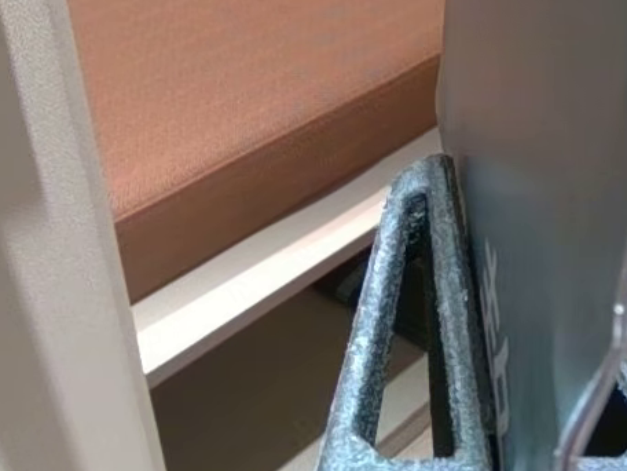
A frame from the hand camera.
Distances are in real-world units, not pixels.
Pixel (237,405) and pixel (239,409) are 6 mm apart.
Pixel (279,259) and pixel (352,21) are 239 mm apart.
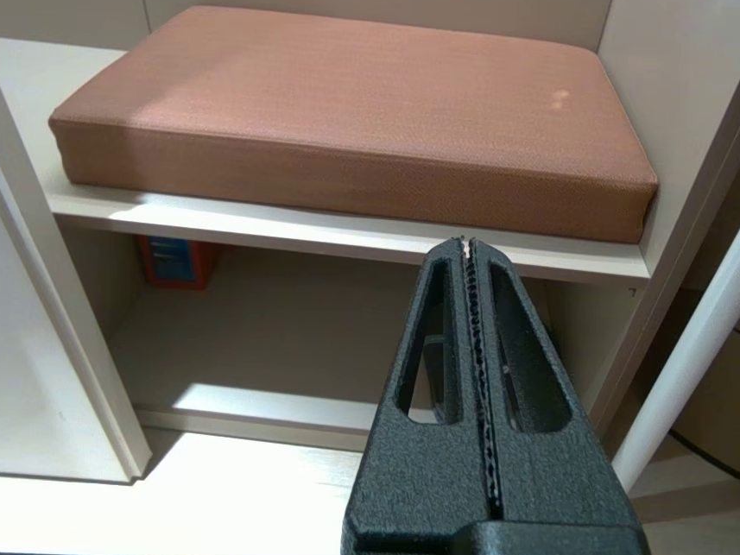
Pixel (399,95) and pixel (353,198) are 158 mm apart.
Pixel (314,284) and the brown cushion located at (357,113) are 470 mm apart.
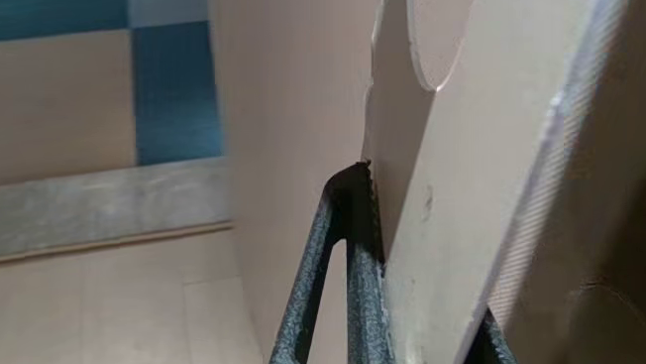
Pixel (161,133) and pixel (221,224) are 422 mm apart.
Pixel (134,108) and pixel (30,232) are 502 mm apart.
